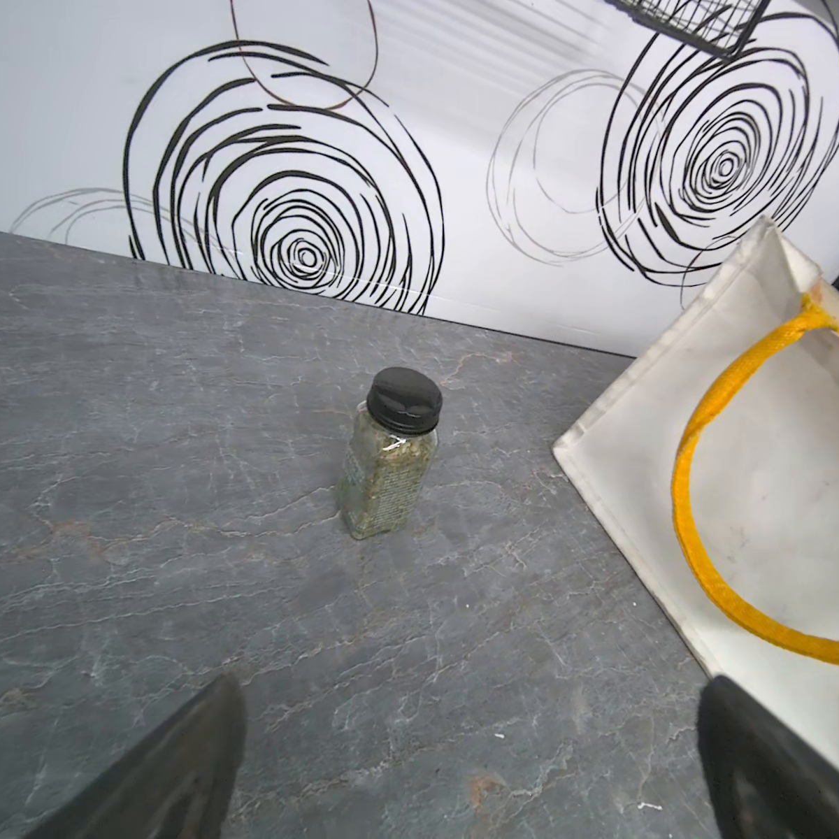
The fingertips lie closer to one of the bag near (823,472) and the jar: the jar.
